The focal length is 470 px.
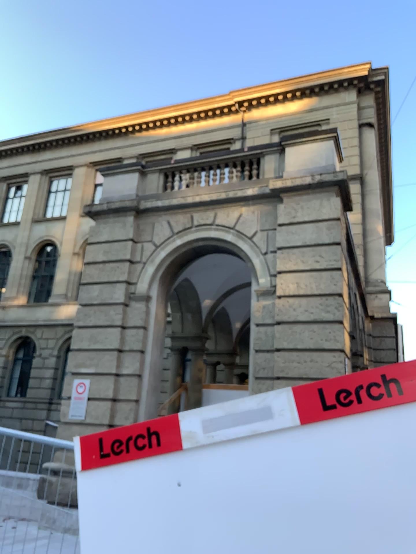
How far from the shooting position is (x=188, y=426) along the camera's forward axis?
6.44 ft

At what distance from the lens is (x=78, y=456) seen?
2070 millimetres

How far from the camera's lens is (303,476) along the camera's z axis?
177 centimetres

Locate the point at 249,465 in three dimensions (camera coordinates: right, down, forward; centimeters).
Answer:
(17, 77, 185)

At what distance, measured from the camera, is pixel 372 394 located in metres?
1.76

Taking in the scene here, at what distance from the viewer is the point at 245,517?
5.87ft

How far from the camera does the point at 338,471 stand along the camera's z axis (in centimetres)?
173

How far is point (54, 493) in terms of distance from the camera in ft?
7.90

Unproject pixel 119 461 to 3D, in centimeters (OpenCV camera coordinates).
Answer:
(-38, 82, 200)

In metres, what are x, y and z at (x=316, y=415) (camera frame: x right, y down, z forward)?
(0.42, 0.56, 1.81)

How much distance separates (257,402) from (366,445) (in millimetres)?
432

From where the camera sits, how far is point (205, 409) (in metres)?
1.97

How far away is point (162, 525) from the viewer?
6.17 ft

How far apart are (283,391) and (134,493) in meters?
0.77
